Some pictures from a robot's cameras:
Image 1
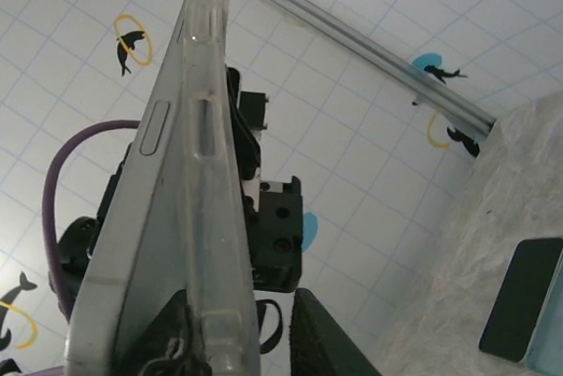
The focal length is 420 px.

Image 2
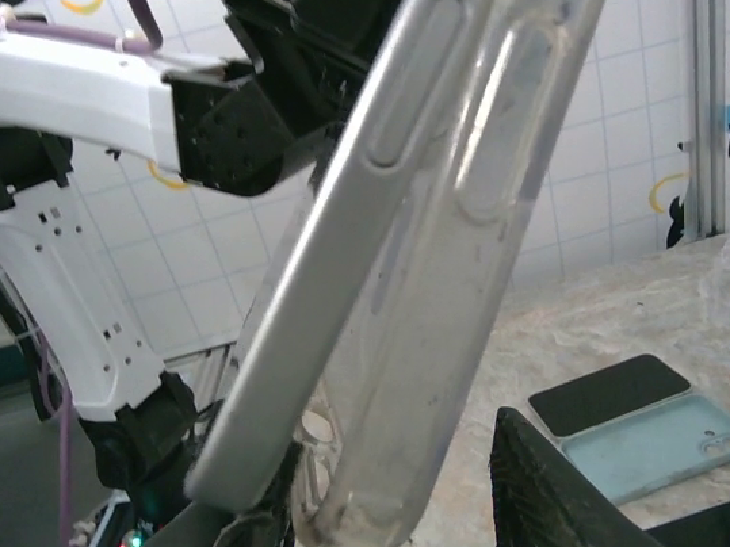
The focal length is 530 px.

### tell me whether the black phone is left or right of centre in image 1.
Right

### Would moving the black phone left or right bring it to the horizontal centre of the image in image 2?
Left

